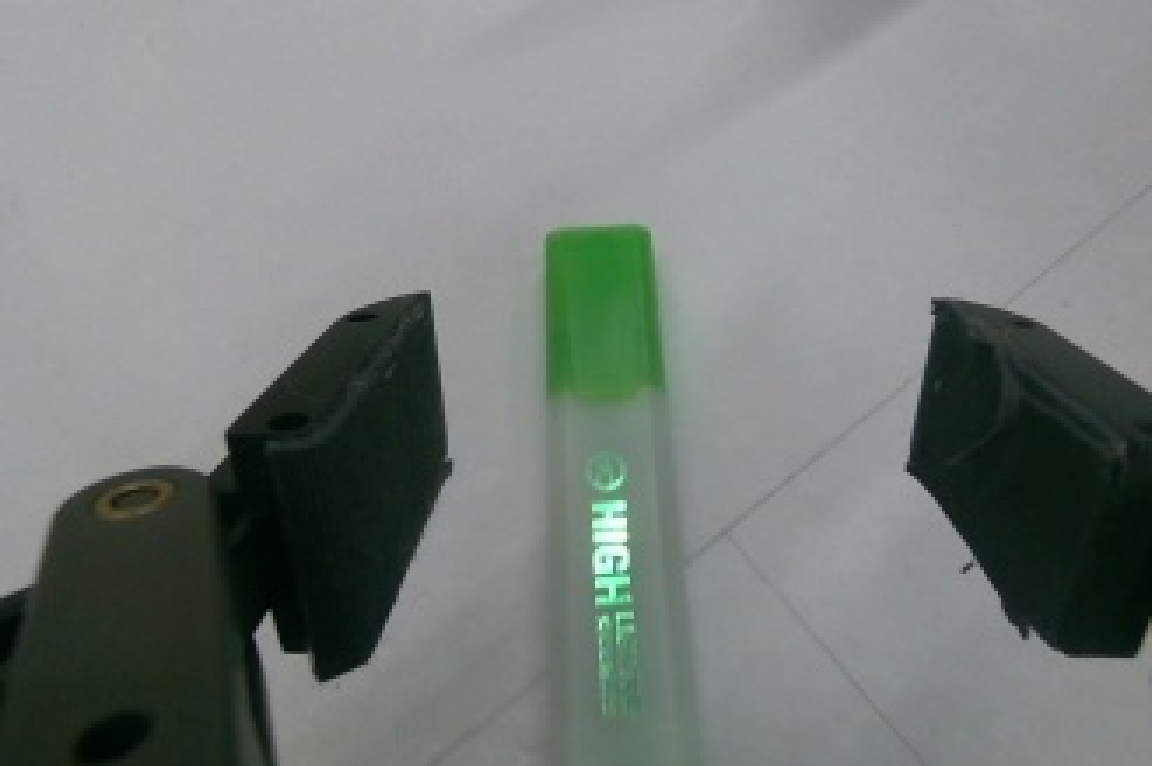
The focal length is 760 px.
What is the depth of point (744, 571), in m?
0.148
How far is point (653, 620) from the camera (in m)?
0.132
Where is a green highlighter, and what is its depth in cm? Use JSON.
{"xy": [628, 757], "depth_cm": 12.3}
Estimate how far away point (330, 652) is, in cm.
8.4
